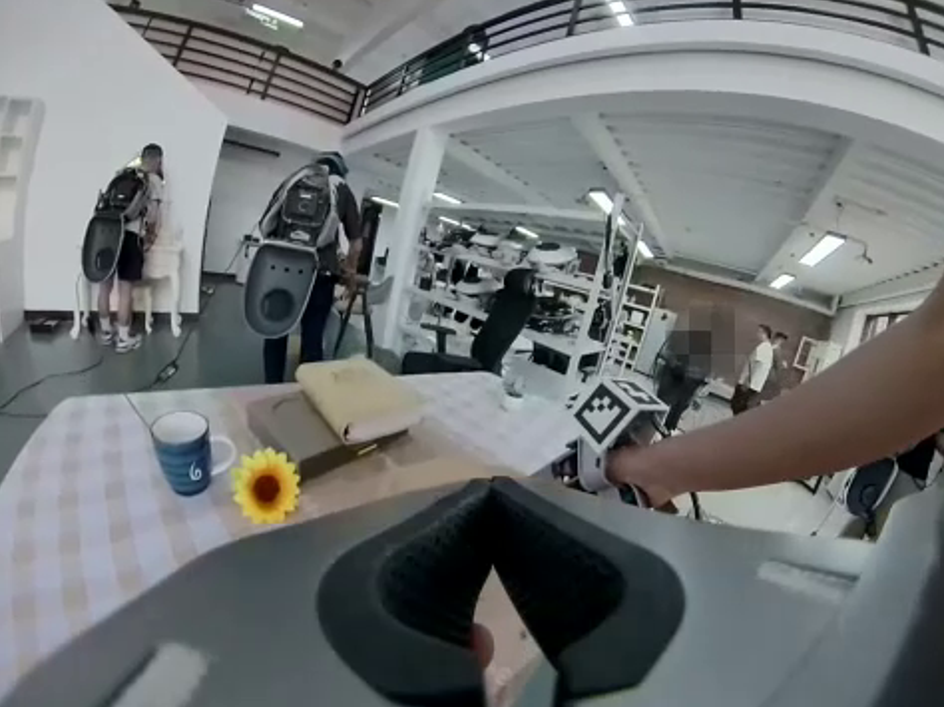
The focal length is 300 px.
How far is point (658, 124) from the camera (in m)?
2.062
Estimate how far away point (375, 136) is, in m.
3.316
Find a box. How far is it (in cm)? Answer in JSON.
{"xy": [357, 403], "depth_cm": 46.7}
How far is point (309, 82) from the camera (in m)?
3.287
